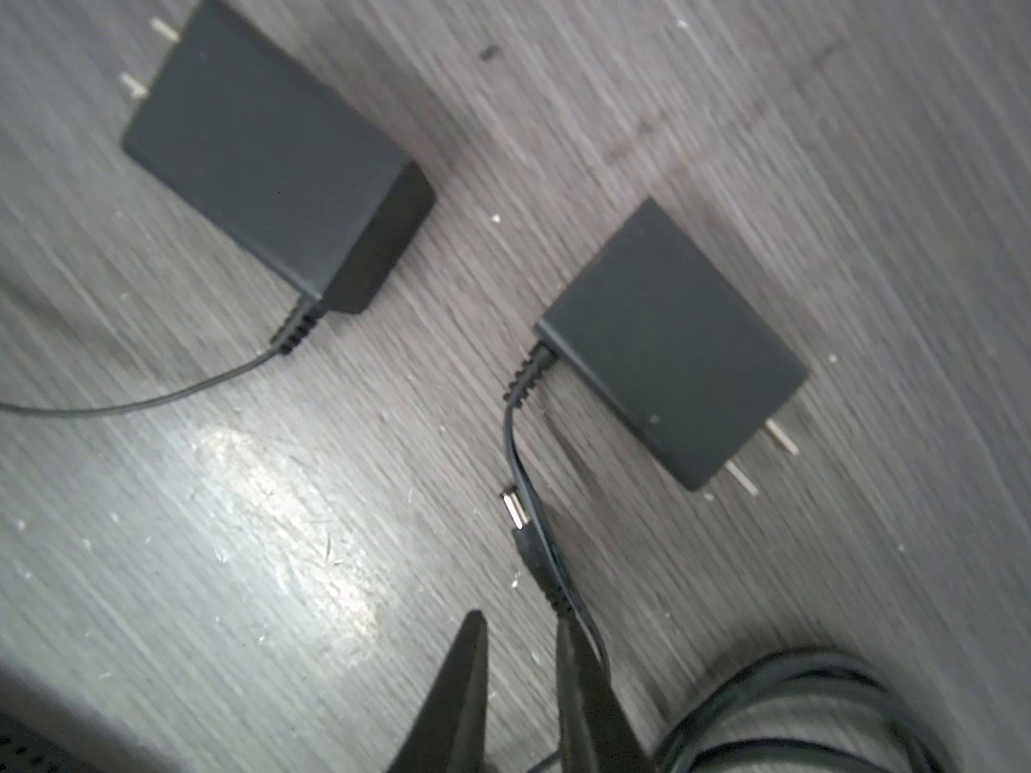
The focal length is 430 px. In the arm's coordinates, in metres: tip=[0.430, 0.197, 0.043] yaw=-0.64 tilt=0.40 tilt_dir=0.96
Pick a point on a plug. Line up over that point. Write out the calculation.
Plug: at (515, 513)
Spot straight below the gripper: (519, 577)
Gap right in the picture ≈ -0.001 m
Gap up in the picture ≈ 0.018 m
Picture right, in the arm's axes = (cos(yaw), sin(yaw)) = (cos(-0.64), sin(-0.64)) = (0.802, -0.597)
Picture up, in the arm's axes = (-sin(yaw), cos(yaw)) = (0.597, 0.802)
Move = gap right * picture right + gap up * picture up = -0.001 * (0.802, -0.597) + 0.018 * (0.597, 0.802) = (0.010, 0.015) m
Goal = tip + move = (0.430, 0.197) + (0.010, 0.015) = (0.440, 0.212) m
Length of the move = sqrt(0.010^2 + 0.015^2) = 0.018 m
Lined up to begin with (within 0.02 m)? 0.018 < 0.02, so yes
